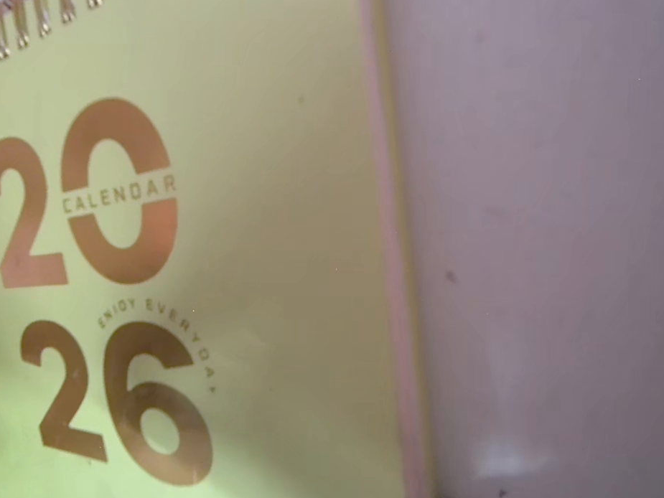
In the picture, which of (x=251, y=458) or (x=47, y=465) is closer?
(x=251, y=458)

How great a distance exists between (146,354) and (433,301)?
2.53 inches

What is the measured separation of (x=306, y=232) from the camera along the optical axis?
87 mm

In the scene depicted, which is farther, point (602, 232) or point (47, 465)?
point (47, 465)

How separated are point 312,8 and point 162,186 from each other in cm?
4.2

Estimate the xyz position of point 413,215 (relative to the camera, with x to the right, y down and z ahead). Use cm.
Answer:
(1.3, -0.5, 9.2)

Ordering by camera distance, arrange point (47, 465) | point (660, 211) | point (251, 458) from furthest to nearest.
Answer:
point (47, 465)
point (251, 458)
point (660, 211)

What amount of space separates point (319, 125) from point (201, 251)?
0.110 ft

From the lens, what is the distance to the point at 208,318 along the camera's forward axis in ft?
0.322

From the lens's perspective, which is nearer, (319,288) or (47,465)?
(319,288)

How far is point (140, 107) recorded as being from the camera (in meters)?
0.092

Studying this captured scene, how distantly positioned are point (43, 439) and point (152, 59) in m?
0.109

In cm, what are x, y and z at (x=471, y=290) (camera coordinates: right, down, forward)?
(2.3, 0.7, 9.1)

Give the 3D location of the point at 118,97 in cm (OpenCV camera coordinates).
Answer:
(-4.4, -2.9, 9.3)

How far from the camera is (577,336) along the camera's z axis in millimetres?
87

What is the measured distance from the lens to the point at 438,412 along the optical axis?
0.324 ft

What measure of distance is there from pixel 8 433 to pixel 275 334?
108mm

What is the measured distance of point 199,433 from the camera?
0.106 m

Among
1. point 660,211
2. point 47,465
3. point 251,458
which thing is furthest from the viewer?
point 47,465

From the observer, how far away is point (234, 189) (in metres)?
0.089

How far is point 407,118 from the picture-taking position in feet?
0.289

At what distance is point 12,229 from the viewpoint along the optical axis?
0.372 ft
